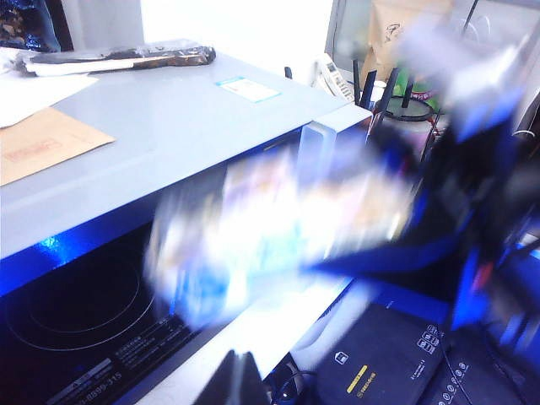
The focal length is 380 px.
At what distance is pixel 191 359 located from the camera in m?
0.415

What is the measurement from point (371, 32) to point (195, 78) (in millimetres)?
803

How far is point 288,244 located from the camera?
0.653 ft

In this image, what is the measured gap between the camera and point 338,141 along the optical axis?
1.243 ft

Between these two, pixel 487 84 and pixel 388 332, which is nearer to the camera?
pixel 487 84

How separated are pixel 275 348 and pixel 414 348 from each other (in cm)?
41.8

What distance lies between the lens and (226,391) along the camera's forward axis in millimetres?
81

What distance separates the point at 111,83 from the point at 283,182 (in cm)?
26.7

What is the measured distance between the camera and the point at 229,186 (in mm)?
217

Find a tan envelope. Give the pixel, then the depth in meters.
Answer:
[42, 143], 0.281 meters

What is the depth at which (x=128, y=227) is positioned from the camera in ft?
0.820

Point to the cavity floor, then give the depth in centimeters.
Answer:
(76, 312), 42.4 centimeters

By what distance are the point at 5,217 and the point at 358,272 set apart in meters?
0.199

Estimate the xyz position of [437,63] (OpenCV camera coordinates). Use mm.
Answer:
(67, -58, 161)

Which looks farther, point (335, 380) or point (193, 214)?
point (335, 380)

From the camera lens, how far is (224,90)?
1.358ft

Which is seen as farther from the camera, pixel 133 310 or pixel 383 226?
pixel 133 310

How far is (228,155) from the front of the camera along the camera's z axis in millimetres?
304

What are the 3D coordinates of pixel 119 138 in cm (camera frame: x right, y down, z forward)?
(-12.4, -5.1, 30.3)

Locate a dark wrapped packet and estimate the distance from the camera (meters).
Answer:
[126,56], 0.433 meters
